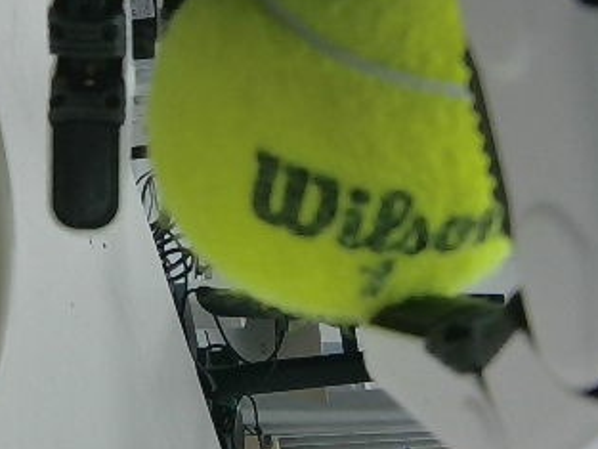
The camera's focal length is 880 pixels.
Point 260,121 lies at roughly 114 millimetres from the camera.
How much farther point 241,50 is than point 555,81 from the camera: 33 millimetres.
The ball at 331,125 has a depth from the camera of 112 millimetres.
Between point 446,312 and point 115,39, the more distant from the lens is point 115,39.
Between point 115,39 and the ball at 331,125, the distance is 56 millimetres.
